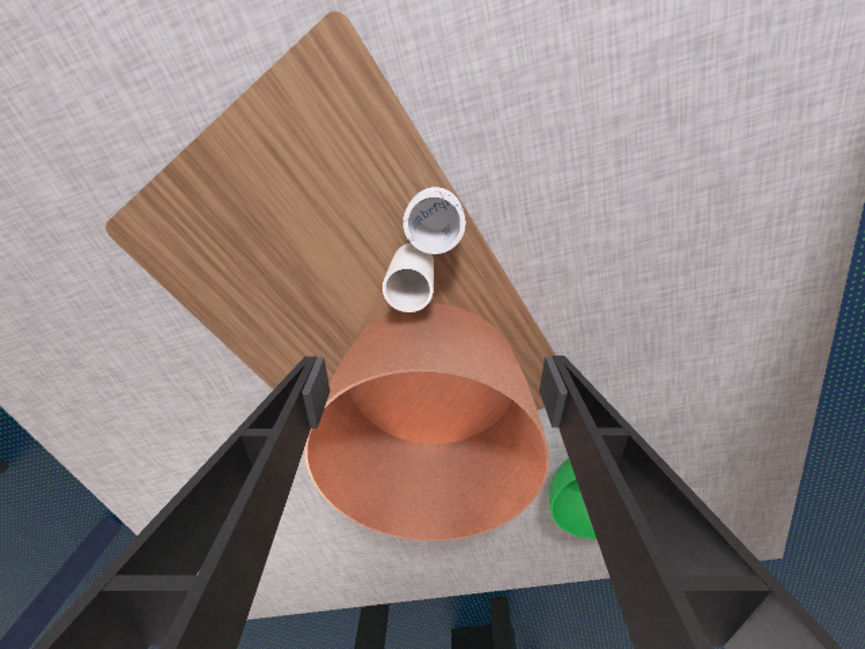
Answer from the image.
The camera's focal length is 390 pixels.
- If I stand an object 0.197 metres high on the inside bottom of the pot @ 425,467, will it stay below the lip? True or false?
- false
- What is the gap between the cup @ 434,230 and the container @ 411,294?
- 0.009 metres
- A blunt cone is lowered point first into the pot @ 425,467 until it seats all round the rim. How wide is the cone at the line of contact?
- 0.204 metres
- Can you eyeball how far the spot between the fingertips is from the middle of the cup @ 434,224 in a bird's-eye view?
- 0.017 metres
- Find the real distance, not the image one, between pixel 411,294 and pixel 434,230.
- 0.061 metres
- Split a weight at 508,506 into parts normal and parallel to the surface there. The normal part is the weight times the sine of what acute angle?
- 0°
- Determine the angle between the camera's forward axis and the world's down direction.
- 29°
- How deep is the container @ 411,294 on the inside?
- 0.054 metres
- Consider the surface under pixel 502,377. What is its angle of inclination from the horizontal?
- 89°
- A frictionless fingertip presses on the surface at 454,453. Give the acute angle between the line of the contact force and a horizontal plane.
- 7°
